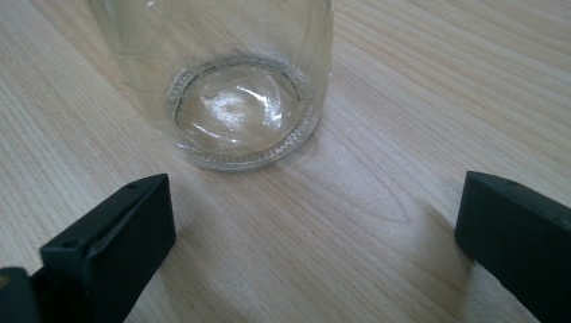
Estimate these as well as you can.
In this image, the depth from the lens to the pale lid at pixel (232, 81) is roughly 12.5 cm.
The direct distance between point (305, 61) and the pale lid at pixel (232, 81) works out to 3.4 cm.
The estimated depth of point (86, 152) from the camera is 11.0 cm.
